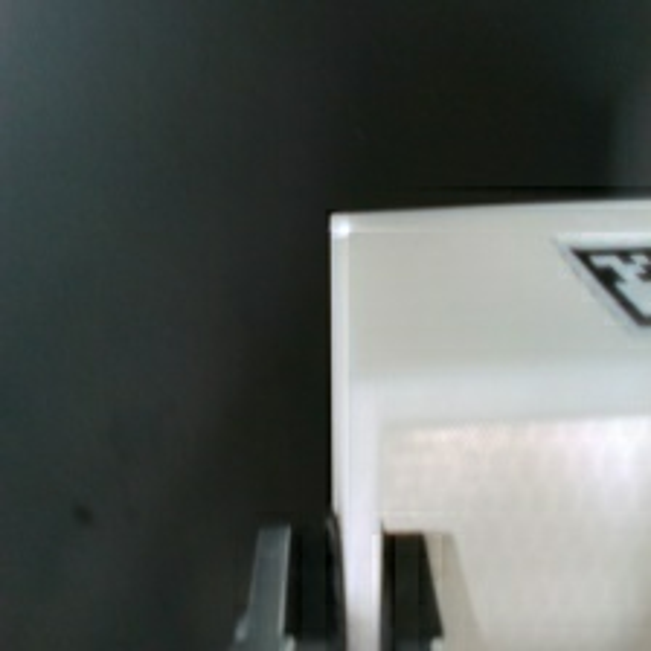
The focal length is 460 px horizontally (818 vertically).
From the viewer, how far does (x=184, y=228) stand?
0.429ft

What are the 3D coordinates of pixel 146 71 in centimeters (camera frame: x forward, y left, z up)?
(12.3, 4.9, 3.7)

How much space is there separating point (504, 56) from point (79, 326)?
0.128 m

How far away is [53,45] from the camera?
0.394ft

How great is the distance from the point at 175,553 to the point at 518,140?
0.127 m

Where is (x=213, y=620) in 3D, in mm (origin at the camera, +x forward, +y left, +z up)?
(155, 39, -57)

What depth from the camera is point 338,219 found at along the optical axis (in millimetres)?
132

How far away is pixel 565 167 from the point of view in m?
0.132

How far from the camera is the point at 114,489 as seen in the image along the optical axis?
144mm

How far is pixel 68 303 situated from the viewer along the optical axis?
0.133 meters

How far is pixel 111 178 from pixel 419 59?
87 millimetres

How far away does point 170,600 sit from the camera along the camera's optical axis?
153 mm

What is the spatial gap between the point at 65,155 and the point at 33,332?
32 mm

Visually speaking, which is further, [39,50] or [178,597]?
[178,597]

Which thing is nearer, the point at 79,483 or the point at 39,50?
the point at 39,50

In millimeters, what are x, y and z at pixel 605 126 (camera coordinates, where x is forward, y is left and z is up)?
(131, -78, 31)

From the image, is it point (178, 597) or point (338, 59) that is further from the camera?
point (178, 597)

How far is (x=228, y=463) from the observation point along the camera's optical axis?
0.476 ft

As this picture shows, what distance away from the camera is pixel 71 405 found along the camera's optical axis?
0.139 metres

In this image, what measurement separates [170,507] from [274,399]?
3.9 cm

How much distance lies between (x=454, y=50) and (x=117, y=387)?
0.367 feet
